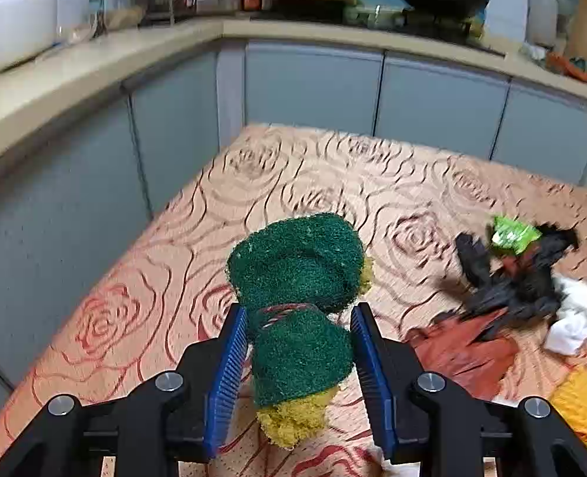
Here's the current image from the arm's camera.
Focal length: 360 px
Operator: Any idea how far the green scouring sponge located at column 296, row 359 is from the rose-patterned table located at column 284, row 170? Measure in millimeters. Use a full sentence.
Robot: The distance of the green scouring sponge located at column 296, row 359 from the rose-patterned table located at column 284, row 170 is about 317 mm.
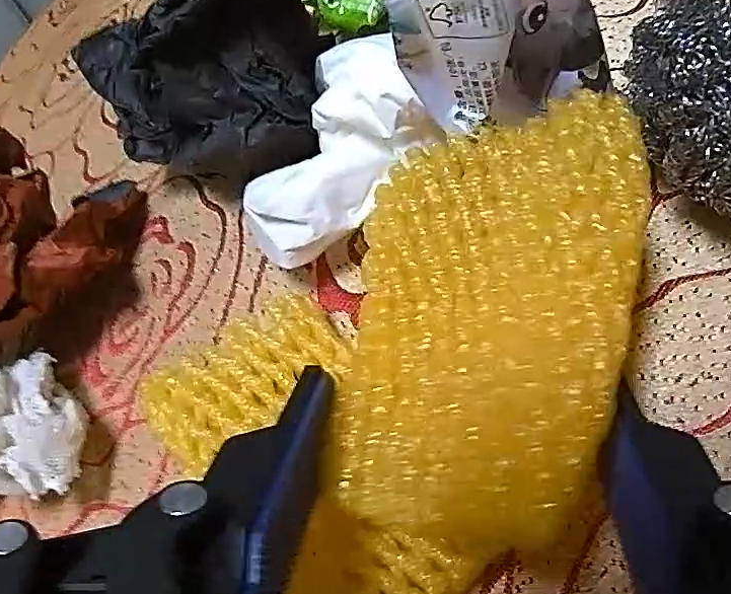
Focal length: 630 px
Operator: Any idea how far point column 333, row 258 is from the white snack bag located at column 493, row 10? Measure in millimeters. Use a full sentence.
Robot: The distance of point column 333, row 258 from the white snack bag located at column 493, row 10 is about 83 mm.
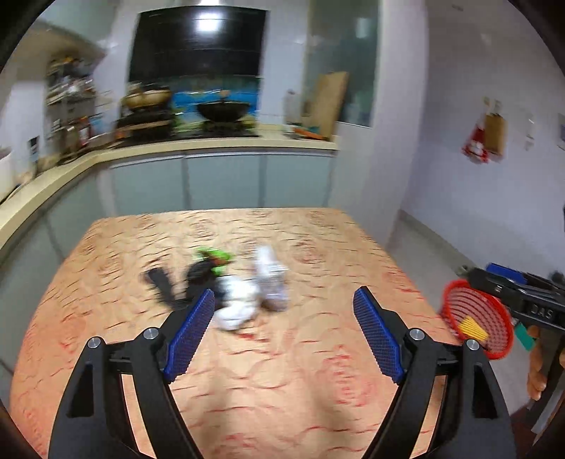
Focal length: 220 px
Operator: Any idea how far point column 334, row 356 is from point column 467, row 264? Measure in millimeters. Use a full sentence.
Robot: The distance of point column 334, row 356 from point column 467, row 264 is about 2057 mm.
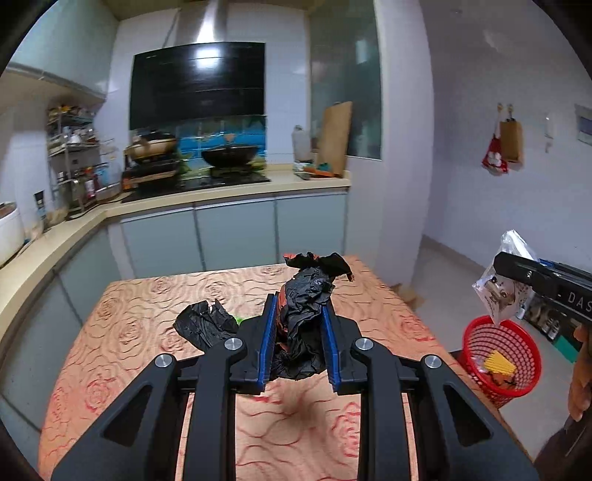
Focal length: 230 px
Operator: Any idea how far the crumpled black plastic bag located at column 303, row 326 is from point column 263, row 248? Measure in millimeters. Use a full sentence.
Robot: The distance of the crumpled black plastic bag located at column 303, row 326 from point column 263, row 248 is about 985 mm.
